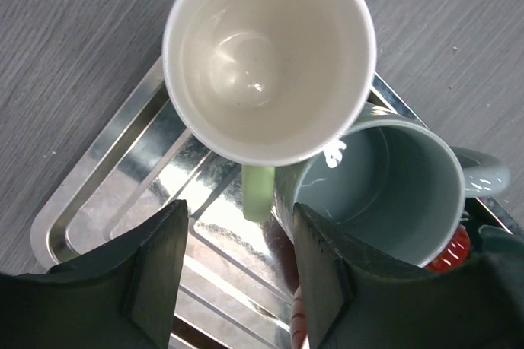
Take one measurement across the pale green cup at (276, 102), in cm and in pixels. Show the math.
Real size ≈ 7.4 cm
Edge pixels: (173, 102), (363, 102)
Size in pixels = 363 - 173 = 190 px
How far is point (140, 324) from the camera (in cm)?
7.9
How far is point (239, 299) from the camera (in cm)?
27.3
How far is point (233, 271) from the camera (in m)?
0.265
